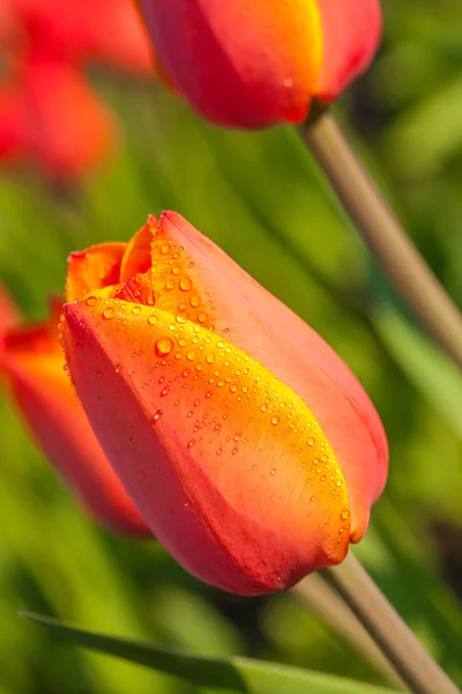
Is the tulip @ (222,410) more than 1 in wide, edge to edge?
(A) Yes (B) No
(A)

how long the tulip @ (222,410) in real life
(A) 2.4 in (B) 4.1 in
(A)

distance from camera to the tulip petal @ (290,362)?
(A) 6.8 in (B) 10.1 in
(B)

